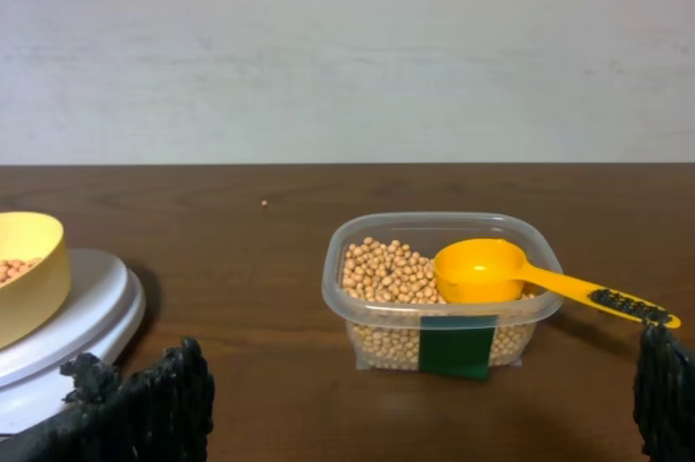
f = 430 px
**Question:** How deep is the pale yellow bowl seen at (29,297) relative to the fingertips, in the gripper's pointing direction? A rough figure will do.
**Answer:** 14 cm

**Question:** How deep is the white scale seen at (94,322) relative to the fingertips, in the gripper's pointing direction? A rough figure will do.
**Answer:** 16 cm

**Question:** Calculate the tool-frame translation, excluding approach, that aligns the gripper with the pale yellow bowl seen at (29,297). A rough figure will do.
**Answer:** left by 23 cm / down by 7 cm

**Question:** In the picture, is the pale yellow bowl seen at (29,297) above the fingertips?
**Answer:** yes

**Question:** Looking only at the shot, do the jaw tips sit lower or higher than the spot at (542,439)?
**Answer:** higher

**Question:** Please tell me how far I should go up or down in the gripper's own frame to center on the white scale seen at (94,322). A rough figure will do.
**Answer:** down by 10 cm

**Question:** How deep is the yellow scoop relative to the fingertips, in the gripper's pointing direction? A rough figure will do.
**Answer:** 20 cm

